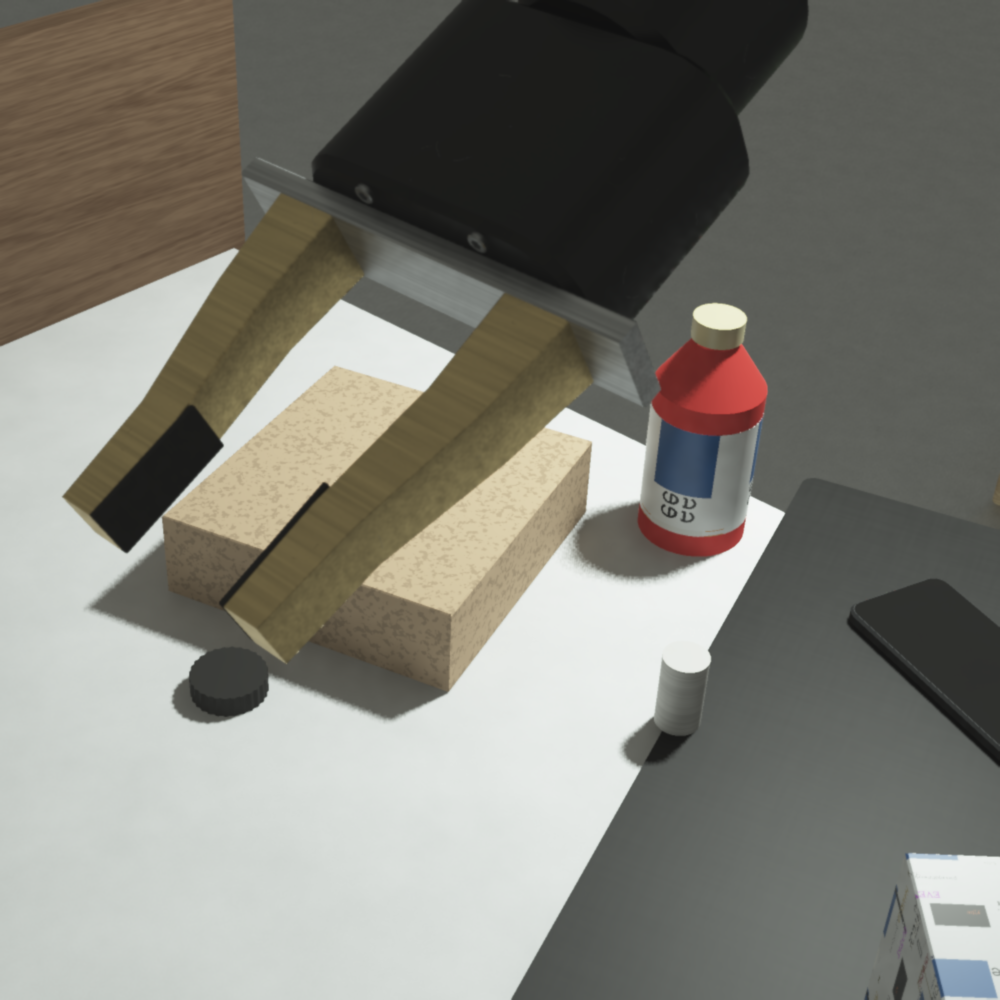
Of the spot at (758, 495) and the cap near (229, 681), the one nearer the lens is the cap near (229, 681).
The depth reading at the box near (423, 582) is 84.5 cm.
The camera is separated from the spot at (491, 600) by 87.6 cm.
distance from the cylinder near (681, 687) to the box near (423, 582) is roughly 14.5 cm
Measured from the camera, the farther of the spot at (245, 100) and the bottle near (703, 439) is the spot at (245, 100).
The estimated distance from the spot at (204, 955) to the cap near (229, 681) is 16.7 cm.
